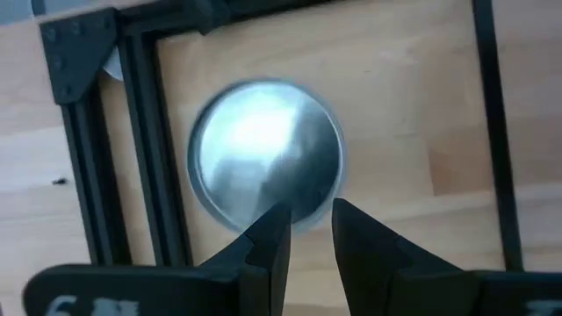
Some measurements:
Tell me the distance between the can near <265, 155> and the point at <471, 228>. 153mm
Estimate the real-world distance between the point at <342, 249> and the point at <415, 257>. 32mm
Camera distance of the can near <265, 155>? 200mm
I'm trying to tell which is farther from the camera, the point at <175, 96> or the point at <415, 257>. the point at <175, 96>
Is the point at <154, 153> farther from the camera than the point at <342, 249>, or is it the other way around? the point at <154, 153>
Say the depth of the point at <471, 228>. 198mm
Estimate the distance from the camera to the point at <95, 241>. 214mm
